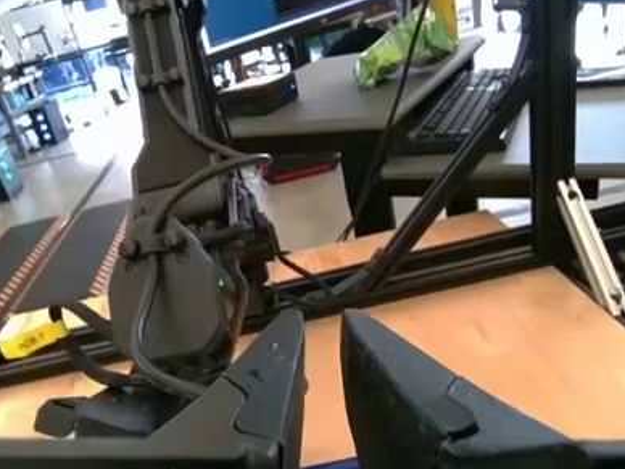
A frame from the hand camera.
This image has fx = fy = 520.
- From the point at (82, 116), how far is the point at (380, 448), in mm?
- Estimated: 5737 millimeters.
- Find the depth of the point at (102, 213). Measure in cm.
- Maybe 353 centimeters.
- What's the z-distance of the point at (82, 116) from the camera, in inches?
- Roughly 203 inches.
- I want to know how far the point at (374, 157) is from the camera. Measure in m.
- 0.82 meters, roughly.
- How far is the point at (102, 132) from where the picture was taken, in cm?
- Approximately 535 centimeters.
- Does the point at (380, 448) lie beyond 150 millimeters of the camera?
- Nope.
